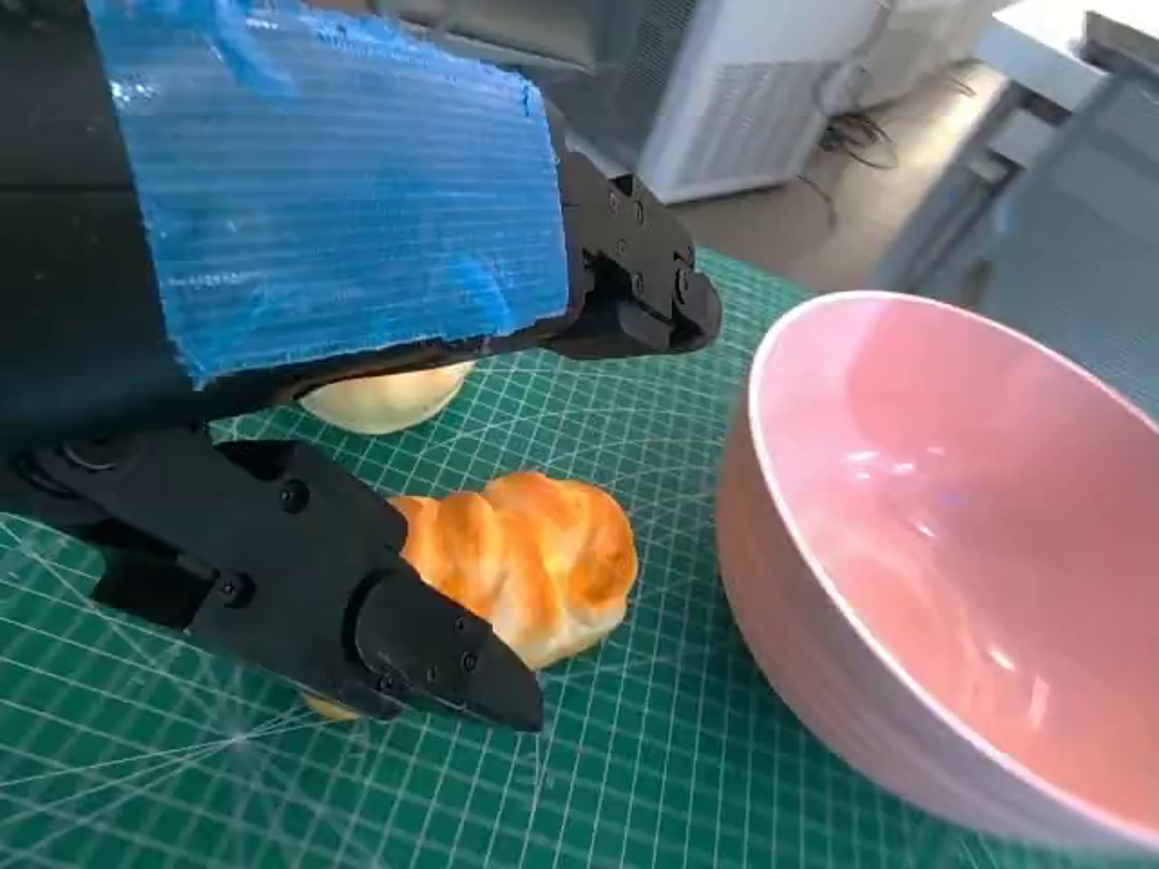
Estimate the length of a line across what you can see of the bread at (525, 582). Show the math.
True size ~ 6.3 cm
Edge pixels: (504, 476), (543, 668)
Size in pixels = sqrt((543 - 504)**2 + (668 - 476)**2) = 196 px
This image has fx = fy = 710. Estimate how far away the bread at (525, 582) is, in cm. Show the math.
Distance = focal length * true size / size in pixels = 710 * 6.3 / 196 = 22.8 cm
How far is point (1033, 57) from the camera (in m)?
0.830
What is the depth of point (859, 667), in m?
0.167
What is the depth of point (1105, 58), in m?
0.783
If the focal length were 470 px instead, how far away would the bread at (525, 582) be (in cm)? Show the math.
Distance = focal length * true size / size in pixels = 470 * 6.3 / 196 = 15.1 cm
